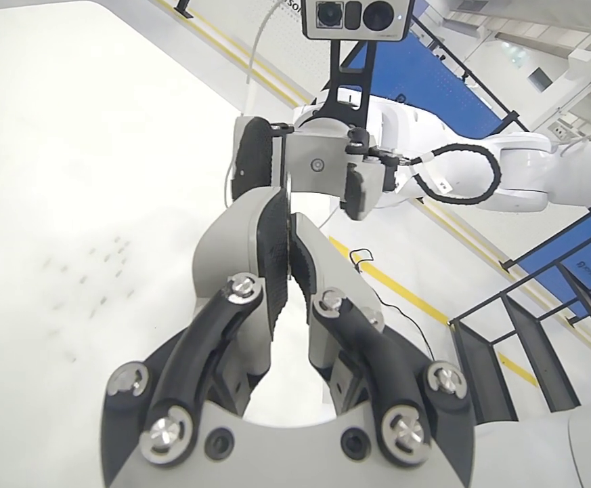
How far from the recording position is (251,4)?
8.600ft

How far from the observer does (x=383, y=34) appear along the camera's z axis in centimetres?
19.2

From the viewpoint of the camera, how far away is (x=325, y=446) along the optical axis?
6.0 cm

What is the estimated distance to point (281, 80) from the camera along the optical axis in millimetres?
3052

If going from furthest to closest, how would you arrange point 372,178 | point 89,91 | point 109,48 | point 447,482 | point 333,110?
point 109,48
point 89,91
point 333,110
point 372,178
point 447,482

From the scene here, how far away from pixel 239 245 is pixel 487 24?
7347mm

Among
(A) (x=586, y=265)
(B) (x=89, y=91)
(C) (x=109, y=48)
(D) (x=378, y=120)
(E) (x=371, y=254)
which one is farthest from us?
(A) (x=586, y=265)

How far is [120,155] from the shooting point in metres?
0.38

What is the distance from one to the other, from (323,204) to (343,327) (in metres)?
0.58

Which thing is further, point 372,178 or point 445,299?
point 445,299

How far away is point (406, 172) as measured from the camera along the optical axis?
28.6 centimetres

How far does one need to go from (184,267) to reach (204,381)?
29.4 cm

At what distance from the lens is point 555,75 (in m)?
4.59

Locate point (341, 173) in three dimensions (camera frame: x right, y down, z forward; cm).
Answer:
(3.0, -4.6, 20.6)

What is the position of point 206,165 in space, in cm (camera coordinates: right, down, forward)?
(-13.6, -12.0, 48.3)

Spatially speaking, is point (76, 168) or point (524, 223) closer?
point (76, 168)

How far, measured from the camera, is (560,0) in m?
4.54

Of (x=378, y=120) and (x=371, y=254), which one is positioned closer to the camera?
(x=378, y=120)

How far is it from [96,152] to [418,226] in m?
3.12

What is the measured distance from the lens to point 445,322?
2.26 meters

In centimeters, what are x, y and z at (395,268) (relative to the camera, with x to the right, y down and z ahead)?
(71.9, 17.1, 233.6)

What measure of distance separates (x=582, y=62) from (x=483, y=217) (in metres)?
2.81

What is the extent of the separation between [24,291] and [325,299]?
0.26 m
